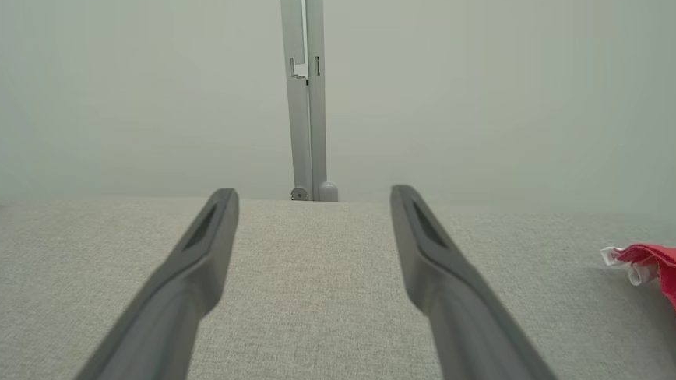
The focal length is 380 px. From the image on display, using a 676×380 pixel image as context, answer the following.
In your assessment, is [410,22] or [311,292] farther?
[410,22]

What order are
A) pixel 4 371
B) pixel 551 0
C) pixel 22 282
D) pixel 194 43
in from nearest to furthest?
pixel 4 371, pixel 22 282, pixel 551 0, pixel 194 43

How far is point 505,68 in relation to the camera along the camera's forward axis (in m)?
0.688

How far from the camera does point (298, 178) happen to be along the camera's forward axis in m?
0.812

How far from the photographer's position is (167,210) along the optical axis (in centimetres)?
46.6

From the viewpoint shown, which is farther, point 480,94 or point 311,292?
point 480,94

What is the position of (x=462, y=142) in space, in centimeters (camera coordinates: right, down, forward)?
(23.5, -9.2, 75.5)

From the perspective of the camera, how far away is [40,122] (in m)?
0.790

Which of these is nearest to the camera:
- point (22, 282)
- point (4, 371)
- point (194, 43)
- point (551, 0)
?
point (4, 371)

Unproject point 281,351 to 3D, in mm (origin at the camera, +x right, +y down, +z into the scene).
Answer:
(-40, 113, 273)

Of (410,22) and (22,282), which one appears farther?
(410,22)

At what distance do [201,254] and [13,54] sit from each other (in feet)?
3.178

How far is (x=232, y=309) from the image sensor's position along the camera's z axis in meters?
0.307

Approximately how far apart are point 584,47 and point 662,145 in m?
0.239

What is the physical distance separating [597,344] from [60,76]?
0.955 m

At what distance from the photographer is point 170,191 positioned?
84.5 centimetres

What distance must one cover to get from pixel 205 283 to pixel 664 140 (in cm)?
89.2

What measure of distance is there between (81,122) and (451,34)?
0.778 metres

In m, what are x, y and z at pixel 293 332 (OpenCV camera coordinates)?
(-0.033, 0.105, 0.287)

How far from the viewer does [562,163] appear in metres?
0.757

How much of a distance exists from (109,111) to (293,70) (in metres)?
0.413

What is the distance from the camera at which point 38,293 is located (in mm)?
318

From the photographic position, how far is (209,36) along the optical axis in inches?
27.26
